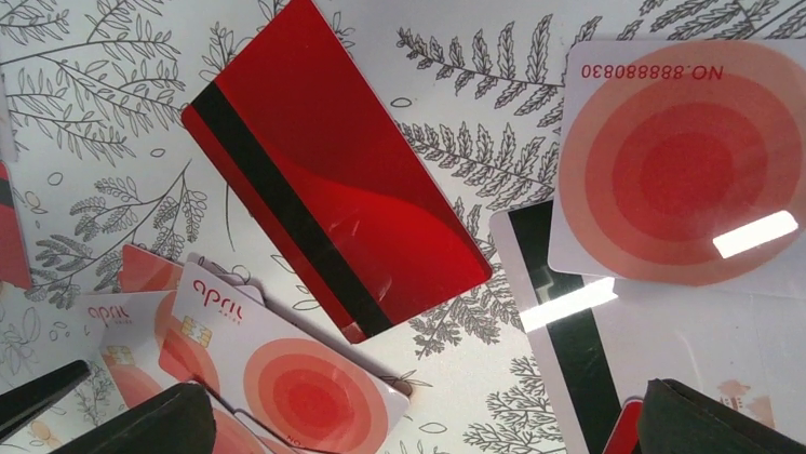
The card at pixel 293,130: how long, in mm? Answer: around 85 mm
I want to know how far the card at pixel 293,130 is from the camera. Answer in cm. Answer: The card at pixel 293,130 sits about 12.4 cm away.
